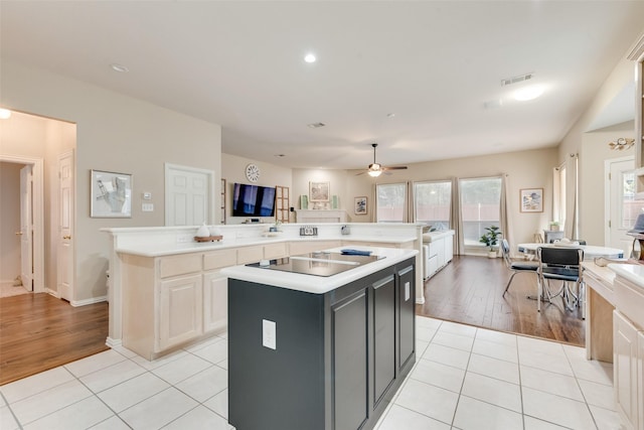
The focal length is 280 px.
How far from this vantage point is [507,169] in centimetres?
773

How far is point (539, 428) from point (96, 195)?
16.3 feet

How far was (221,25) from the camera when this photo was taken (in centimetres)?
247

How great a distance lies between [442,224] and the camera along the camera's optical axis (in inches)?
336

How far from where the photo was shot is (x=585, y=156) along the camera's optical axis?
4.74 meters

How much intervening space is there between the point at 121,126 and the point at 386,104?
382cm

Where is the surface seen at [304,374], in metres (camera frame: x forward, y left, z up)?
(1.27, 0.08, -0.72)

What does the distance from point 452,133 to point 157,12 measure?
5.31 metres

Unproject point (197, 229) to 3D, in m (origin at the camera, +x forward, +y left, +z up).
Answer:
(3.30, 1.47, -0.17)

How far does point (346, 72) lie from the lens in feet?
10.7

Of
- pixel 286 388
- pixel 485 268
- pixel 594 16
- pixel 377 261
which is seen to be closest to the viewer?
pixel 286 388

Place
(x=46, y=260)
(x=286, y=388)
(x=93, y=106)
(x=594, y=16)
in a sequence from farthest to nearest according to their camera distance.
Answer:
(x=46, y=260)
(x=93, y=106)
(x=594, y=16)
(x=286, y=388)

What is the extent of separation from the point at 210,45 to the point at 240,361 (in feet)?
9.30

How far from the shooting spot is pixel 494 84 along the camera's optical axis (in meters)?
3.56

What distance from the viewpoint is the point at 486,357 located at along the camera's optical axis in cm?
241

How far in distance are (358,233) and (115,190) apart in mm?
3565

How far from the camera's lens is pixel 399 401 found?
187cm

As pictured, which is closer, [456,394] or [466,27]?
[456,394]

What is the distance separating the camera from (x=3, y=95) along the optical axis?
306 centimetres

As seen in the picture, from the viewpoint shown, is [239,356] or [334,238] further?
[334,238]

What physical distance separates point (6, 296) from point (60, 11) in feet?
14.0

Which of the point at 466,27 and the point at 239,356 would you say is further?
the point at 466,27

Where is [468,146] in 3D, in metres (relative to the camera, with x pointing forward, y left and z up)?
(6.89, -3.61, 1.69)
